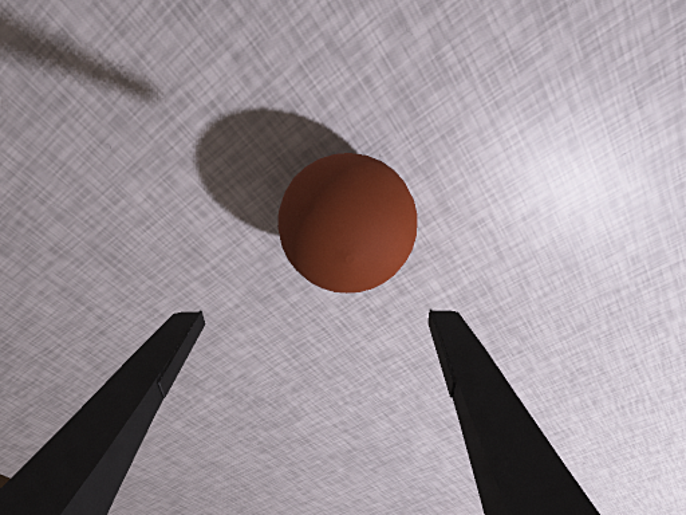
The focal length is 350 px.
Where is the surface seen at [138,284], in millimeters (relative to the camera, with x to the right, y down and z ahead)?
(-132, 18, 226)

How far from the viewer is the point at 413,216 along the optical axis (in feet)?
0.507

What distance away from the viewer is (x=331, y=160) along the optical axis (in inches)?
5.93

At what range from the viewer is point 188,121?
0.581 ft

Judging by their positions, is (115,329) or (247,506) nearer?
(115,329)

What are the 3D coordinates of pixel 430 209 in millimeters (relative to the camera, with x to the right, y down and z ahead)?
(51, -28, 204)

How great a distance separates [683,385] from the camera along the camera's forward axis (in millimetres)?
287

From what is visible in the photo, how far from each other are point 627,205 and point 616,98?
6.5 cm

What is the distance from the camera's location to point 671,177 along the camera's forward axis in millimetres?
197

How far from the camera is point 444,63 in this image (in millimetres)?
167

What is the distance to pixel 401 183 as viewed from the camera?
6.07 inches

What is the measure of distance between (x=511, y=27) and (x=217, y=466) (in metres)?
0.397

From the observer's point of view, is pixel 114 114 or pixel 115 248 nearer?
pixel 114 114

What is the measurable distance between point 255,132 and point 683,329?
32.4 cm

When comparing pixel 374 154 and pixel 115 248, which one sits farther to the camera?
pixel 115 248

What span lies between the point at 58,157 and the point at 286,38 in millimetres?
135

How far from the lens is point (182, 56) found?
163mm
